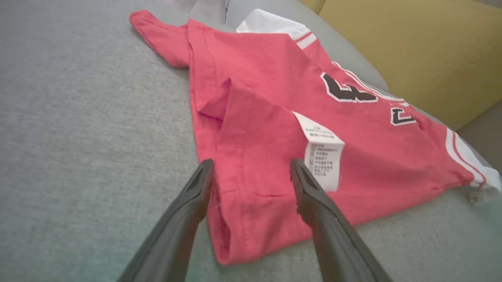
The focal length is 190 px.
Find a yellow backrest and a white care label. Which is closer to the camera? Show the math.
Yellow backrest: at (411, 51), depth ≈ 66.4 cm
White care label: at (323, 150), depth ≈ 12.0 cm
Compare the depths: 12.0 < 66.4
Closer: white care label
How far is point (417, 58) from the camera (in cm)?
64.2
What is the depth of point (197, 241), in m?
0.09
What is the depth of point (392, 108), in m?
0.22
